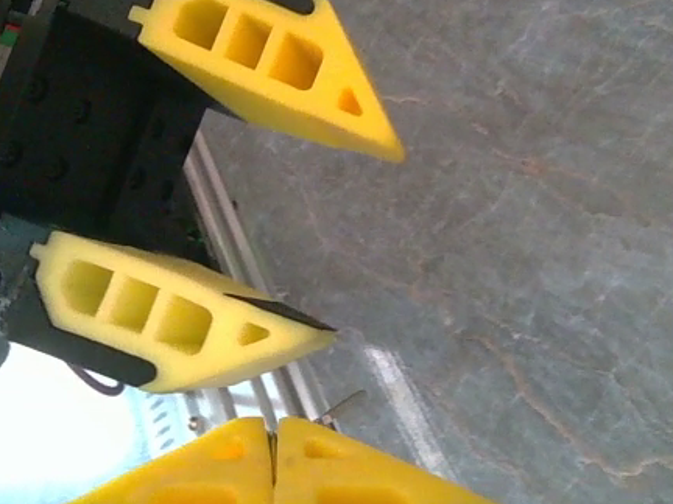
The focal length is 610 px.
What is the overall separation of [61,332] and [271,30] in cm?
8.0

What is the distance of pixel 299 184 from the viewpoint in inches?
17.85

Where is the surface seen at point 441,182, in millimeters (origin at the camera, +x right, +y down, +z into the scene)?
(66, -44, 392)

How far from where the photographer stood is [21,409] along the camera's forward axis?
0.57m

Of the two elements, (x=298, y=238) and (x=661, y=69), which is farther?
(x=298, y=238)

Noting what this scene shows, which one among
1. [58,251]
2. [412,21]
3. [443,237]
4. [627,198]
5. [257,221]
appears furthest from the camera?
[257,221]

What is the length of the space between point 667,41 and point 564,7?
0.211 ft

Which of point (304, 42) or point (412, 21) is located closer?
point (304, 42)

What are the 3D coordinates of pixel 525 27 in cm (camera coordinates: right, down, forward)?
(11.8, -14.2, 38.7)

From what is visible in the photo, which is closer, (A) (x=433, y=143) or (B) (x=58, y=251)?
(B) (x=58, y=251)

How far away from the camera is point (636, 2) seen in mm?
355

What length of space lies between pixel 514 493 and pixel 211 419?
0.22 metres

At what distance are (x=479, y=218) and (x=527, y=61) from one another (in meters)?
0.10

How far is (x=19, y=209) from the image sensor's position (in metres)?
0.14

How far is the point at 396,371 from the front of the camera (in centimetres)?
37.7

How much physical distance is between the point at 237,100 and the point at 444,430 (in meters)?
0.26

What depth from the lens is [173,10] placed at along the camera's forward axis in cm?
12.9

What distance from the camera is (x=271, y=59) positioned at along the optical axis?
0.13 metres

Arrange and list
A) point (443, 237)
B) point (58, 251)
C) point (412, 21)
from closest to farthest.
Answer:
point (58, 251), point (443, 237), point (412, 21)

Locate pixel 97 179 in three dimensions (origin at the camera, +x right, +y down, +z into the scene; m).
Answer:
(-0.066, -0.020, 0.161)

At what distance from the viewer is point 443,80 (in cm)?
41.0

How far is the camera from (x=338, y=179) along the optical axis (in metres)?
0.44

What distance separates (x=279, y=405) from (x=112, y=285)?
0.992 feet
